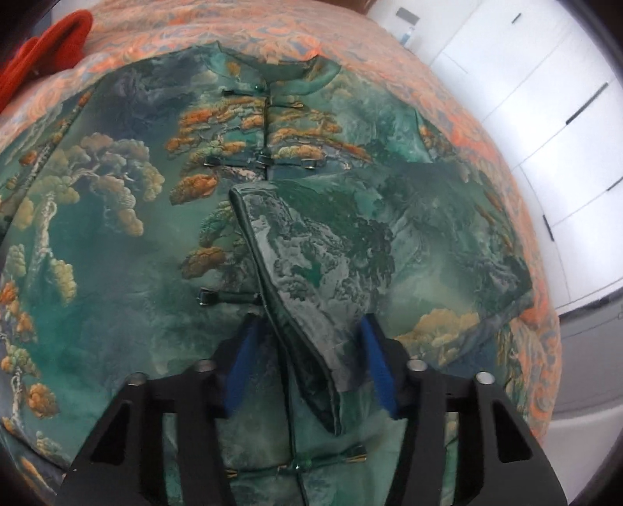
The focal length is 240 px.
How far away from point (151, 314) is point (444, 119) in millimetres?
492

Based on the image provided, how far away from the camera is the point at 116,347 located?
0.267ft

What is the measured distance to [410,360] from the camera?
2.95 inches

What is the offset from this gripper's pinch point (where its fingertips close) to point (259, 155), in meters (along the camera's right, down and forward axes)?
(-0.036, -0.108, 0.030)

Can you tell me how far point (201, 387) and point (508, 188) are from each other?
20.88 inches

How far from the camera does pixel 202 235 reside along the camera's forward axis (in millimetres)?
124

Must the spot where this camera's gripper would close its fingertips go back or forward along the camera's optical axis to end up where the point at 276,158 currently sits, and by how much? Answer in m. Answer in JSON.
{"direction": "forward", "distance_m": 0.033}

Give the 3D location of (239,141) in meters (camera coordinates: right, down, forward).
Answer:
(-0.052, -0.085, 0.159)

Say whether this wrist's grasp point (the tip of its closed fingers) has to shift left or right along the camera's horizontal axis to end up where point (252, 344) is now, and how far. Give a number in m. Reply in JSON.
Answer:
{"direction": "left", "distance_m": 0.024}

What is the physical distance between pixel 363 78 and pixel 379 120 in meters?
0.088

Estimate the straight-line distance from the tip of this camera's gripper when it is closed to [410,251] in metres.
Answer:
0.072

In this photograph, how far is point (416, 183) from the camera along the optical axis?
16.5cm

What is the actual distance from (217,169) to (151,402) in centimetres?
13.9

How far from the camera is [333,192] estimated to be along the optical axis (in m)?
0.133

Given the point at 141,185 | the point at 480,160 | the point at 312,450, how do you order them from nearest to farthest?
the point at 312,450, the point at 141,185, the point at 480,160

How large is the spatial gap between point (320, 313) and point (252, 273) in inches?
1.82

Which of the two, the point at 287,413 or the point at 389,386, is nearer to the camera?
the point at 389,386

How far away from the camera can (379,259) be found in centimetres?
12.6

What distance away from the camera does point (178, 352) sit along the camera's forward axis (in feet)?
0.308

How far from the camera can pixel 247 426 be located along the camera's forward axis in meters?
0.090

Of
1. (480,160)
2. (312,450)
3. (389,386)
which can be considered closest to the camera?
(389,386)

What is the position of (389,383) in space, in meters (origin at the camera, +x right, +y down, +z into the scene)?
(0.026, 0.042, 0.069)

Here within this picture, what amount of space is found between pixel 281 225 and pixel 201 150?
0.310 ft

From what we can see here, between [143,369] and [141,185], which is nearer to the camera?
[143,369]

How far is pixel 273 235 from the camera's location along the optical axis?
0.351ft

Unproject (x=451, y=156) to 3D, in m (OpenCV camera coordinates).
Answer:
(0.175, -0.124, 0.240)
